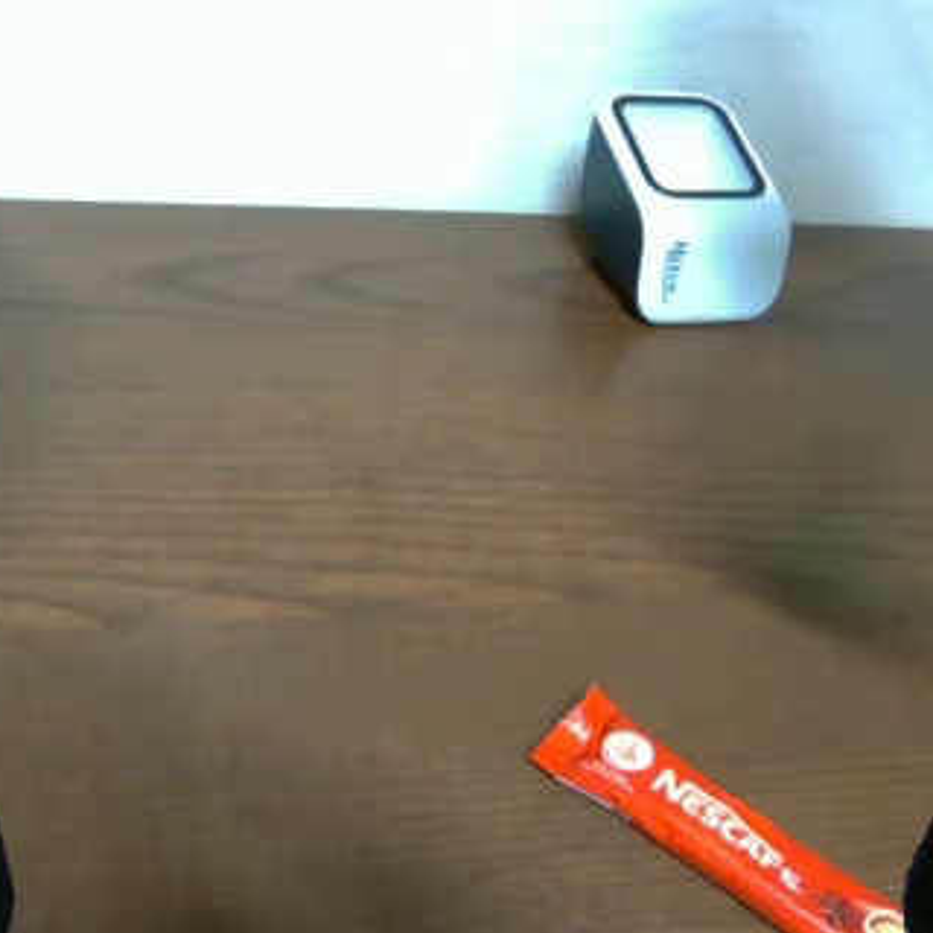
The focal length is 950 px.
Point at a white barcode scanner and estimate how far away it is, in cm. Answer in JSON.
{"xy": [683, 205], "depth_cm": 48.2}
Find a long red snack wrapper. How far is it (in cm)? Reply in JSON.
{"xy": [599, 753], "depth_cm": 28.1}
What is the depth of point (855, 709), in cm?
31.8
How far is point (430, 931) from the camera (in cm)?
24.4
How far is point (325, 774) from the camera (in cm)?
27.7
